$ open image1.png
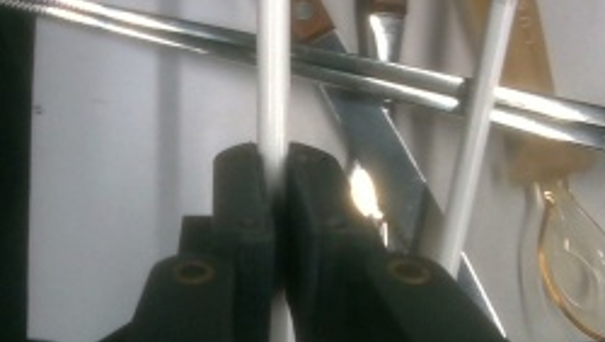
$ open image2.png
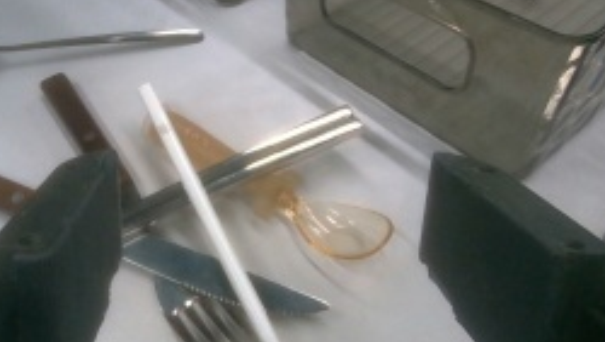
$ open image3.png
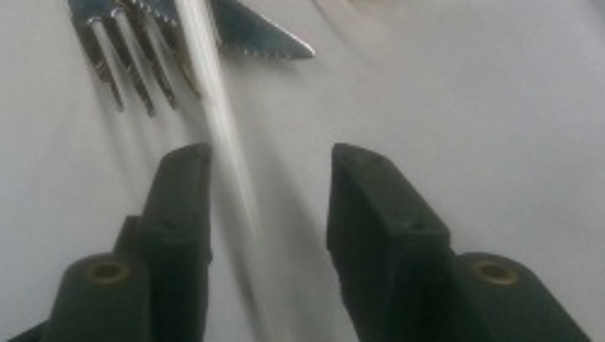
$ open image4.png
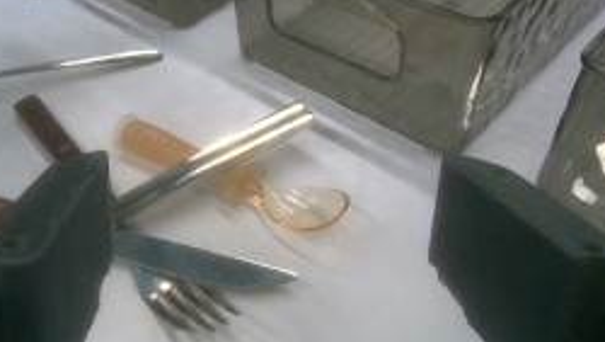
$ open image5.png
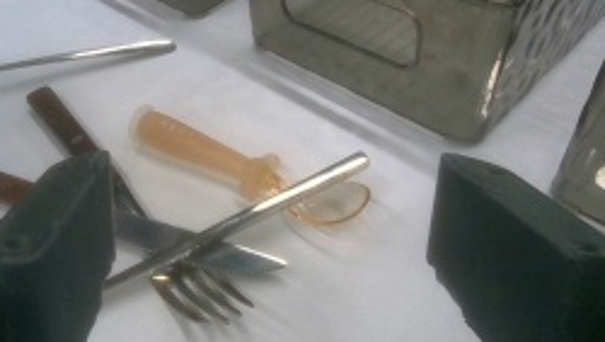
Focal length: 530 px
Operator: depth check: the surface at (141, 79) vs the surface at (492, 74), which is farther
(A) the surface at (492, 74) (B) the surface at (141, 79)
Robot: (B) the surface at (141, 79)
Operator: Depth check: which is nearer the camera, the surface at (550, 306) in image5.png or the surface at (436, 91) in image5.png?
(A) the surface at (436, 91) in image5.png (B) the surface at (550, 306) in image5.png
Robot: (B) the surface at (550, 306) in image5.png
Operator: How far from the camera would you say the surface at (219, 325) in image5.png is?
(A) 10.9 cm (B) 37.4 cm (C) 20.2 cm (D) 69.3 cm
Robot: (C) 20.2 cm
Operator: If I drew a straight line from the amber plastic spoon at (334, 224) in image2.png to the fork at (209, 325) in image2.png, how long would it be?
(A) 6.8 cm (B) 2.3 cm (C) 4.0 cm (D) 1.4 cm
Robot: (A) 6.8 cm
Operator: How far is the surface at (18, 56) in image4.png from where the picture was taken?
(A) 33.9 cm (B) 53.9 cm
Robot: (A) 33.9 cm
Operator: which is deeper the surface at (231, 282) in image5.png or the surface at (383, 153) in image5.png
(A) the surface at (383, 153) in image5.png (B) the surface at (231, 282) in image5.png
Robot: (A) the surface at (383, 153) in image5.png
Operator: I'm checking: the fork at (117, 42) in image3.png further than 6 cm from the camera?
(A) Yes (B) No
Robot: (A) Yes
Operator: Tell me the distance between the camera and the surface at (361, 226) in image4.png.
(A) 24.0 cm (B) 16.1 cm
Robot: (A) 24.0 cm
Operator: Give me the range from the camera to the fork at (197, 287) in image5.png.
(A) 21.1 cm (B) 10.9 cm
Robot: (A) 21.1 cm
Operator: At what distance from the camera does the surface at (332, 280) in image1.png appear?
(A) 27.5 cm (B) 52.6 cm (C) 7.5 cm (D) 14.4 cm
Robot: (C) 7.5 cm
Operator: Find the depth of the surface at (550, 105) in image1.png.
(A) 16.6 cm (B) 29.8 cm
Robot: (A) 16.6 cm
